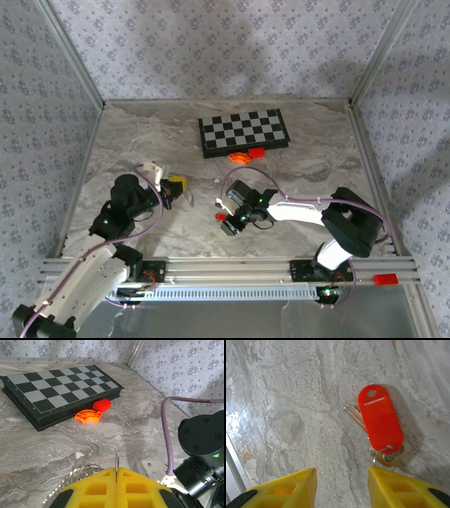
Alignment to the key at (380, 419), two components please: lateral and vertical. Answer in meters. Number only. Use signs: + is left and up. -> (-0.03, 0.03)
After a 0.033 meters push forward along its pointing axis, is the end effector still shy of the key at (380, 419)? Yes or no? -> no
